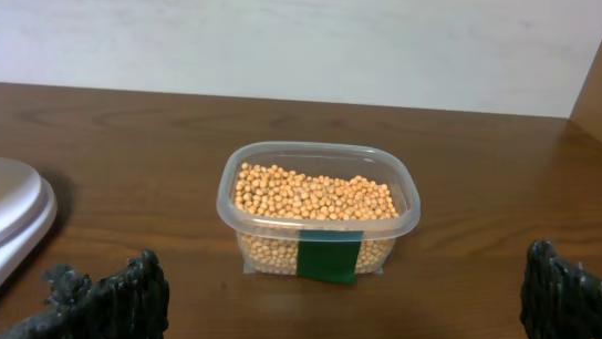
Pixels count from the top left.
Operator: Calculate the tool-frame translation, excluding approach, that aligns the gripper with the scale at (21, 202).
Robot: 10.1 in to the left, then 3.1 in down
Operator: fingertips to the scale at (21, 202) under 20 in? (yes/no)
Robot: yes
